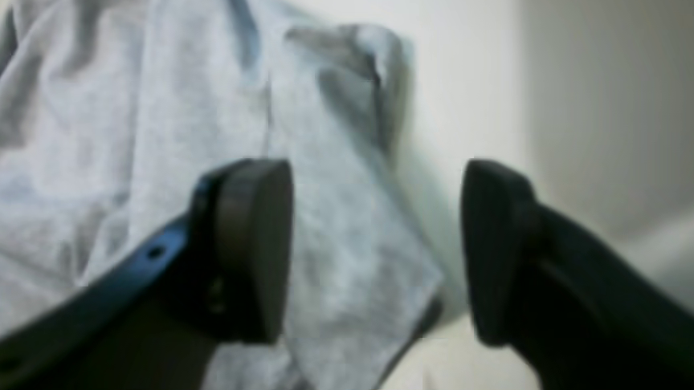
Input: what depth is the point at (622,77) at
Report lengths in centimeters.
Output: I'd say 18.9 centimeters.
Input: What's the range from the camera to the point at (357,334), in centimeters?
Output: Its depth is about 20.0 centimeters.
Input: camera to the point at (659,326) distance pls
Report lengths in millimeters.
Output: I'd say 55 millimeters.
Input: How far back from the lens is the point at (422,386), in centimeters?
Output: 18.4 centimeters from the camera.
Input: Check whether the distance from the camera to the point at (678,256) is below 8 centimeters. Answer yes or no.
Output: No
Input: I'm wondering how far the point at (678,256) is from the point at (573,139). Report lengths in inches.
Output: About 2.5 inches.
